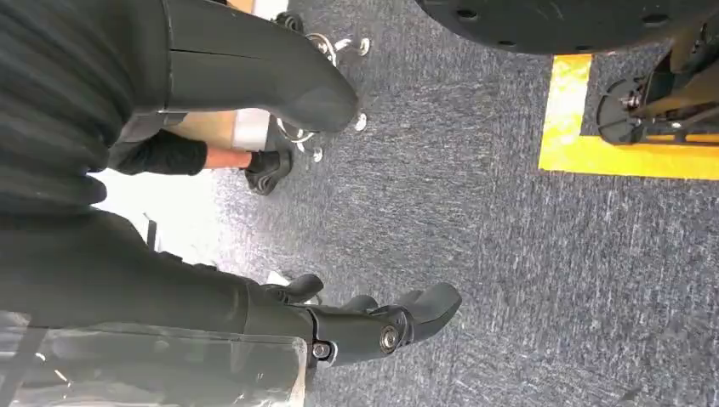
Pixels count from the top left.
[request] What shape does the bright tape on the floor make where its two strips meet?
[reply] An L-shaped corner
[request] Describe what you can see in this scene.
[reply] You are looking at a speckled grey carpet, with dark robotic parts reaching in from the left, including a hand with jointed fingers. Part of a person's leg with a dark shoe is near some wheeled furniture in the upper left. On the right, there is yellow-orange tape on the floor and some dark equipment above it.
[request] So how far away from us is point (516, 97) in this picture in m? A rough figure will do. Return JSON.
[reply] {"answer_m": 0.73}
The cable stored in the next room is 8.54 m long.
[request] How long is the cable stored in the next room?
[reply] 8.54 m
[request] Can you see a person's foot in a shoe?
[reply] Yes, a foot in a dark shoe is visible.
